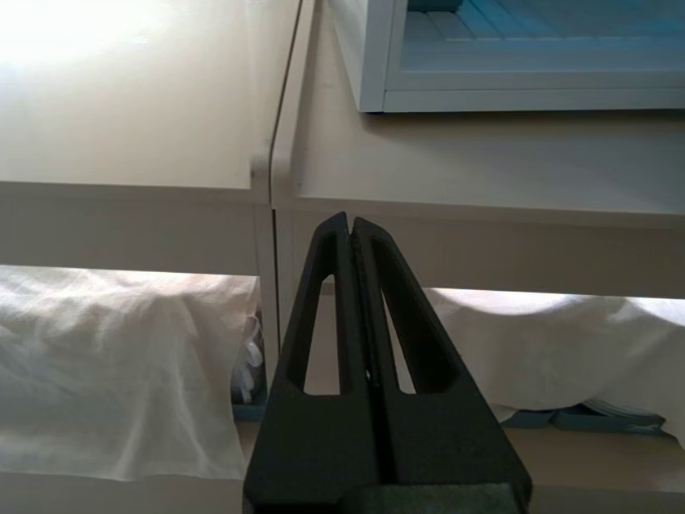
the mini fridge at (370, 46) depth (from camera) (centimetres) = 44.5
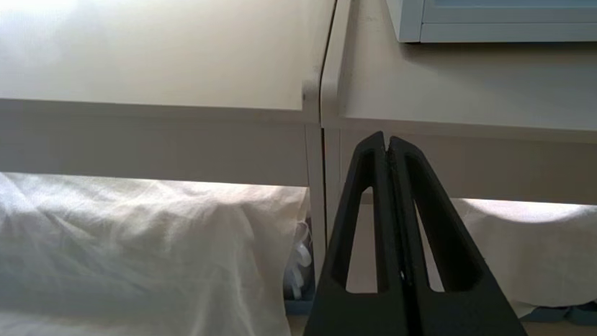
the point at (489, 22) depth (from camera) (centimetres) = 45.6
